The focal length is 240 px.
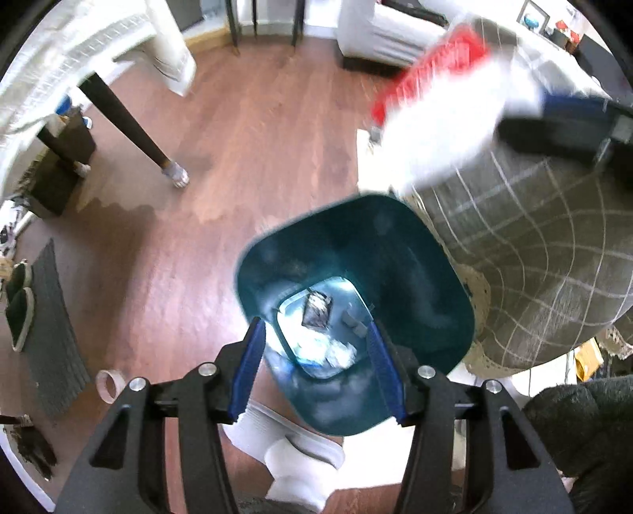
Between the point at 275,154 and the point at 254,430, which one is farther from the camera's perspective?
the point at 275,154

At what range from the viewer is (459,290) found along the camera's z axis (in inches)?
9.56

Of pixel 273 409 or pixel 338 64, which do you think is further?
pixel 338 64

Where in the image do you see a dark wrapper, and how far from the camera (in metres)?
[316,312], 0.472 metres

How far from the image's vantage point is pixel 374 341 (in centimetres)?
9.7

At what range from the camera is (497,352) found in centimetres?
21.0

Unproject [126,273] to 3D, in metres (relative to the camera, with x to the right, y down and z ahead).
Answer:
(-0.485, 0.030, 0.488)

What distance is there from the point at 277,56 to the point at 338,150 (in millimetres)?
789

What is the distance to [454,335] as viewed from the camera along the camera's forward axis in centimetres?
25.0

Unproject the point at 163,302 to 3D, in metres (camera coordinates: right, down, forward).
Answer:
(-0.347, 0.093, 0.480)

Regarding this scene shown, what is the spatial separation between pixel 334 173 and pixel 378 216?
0.38 metres

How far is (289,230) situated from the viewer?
0.858 feet

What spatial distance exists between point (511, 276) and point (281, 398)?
45.8 cm

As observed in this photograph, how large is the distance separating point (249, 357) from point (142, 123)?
42.42 inches

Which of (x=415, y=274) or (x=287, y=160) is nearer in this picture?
(x=415, y=274)

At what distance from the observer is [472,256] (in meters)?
0.23

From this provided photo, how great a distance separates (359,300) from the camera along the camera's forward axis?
1.674ft

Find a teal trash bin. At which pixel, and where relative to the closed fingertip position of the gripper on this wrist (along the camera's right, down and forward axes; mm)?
[400,273], offset (131, -17, 223)

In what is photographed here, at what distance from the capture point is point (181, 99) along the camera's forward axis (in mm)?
735
